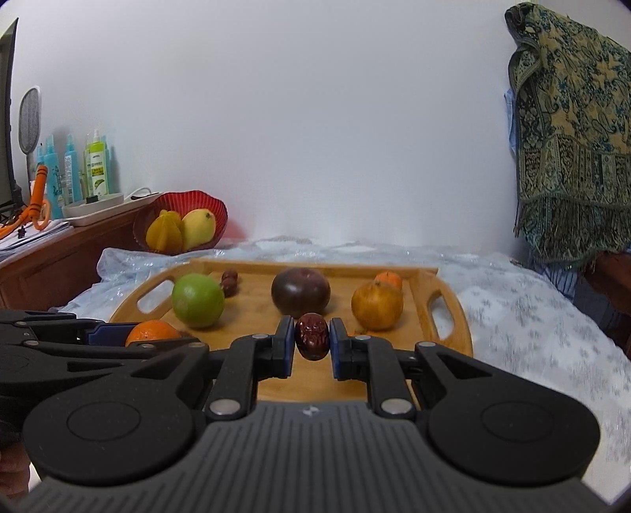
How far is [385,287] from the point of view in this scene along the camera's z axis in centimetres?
28.6

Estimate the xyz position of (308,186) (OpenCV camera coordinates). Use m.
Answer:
(-0.010, -0.156, 0.698)

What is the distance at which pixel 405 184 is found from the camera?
2.167 ft

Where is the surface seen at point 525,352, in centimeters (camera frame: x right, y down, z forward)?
(22.8, 10.8, 24.0)

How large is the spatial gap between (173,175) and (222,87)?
0.901ft

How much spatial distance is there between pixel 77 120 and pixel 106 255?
0.709m

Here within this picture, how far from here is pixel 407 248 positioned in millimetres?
626

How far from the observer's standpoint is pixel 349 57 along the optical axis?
580 millimetres

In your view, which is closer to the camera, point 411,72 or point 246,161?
point 411,72

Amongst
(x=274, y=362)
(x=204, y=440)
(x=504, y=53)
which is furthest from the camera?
(x=504, y=53)

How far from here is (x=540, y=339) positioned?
0.840ft

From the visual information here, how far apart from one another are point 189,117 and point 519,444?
839mm

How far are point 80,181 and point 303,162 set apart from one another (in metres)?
0.612

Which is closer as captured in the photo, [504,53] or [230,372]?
[230,372]

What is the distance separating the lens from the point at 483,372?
6.7 centimetres

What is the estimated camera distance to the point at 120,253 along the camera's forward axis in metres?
0.465

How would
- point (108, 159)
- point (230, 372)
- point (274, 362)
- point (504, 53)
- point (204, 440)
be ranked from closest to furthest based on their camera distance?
point (204, 440), point (230, 372), point (274, 362), point (504, 53), point (108, 159)

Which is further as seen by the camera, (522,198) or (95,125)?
(95,125)

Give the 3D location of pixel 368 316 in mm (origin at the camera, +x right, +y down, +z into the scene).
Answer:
(55, 64, 278)

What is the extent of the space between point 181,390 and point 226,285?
31.8 cm

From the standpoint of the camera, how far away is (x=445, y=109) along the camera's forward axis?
58.6 cm

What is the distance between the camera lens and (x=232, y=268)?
44.6 cm

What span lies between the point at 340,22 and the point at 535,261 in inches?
27.76
